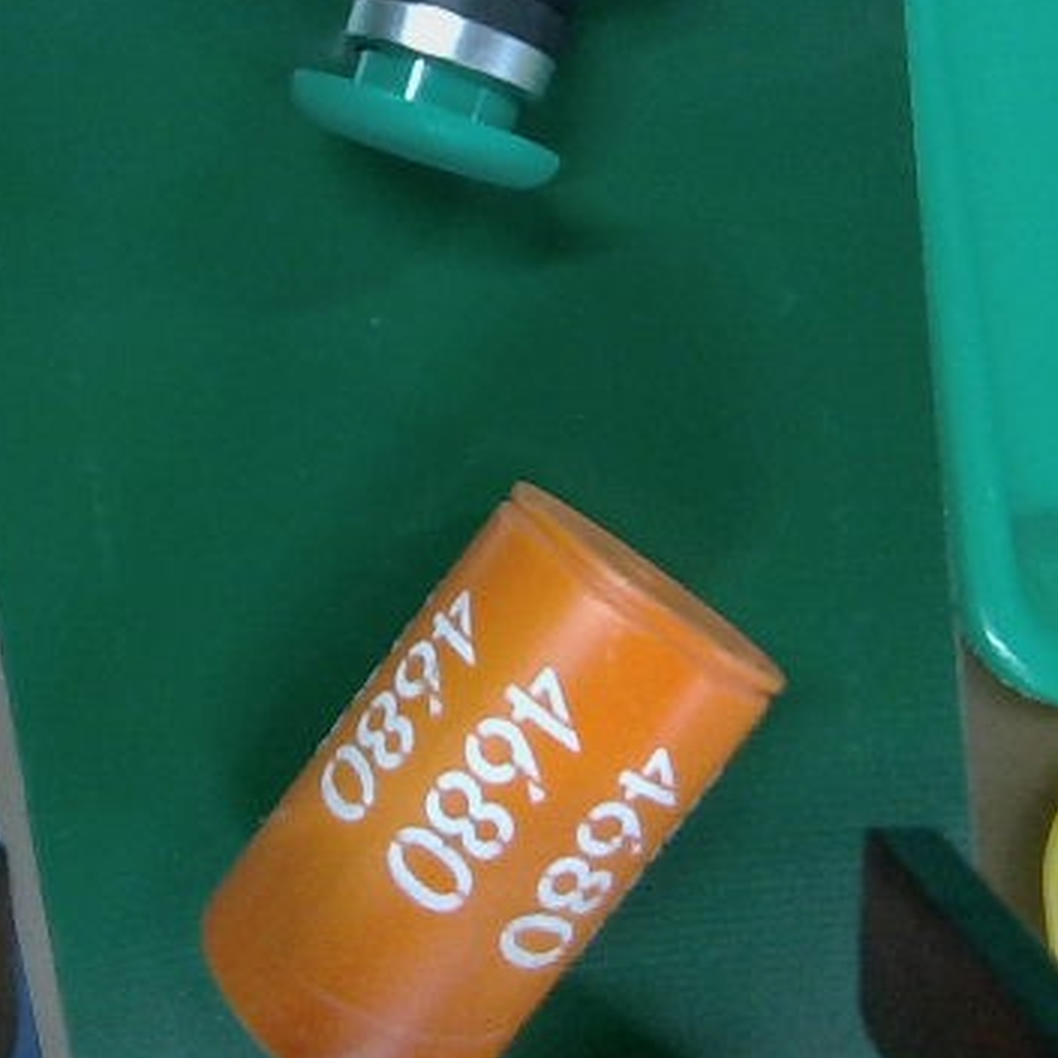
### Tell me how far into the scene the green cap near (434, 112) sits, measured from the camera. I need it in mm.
approximately 185 mm

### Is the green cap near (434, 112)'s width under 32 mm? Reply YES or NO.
YES

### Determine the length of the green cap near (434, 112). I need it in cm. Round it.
approximately 4 cm

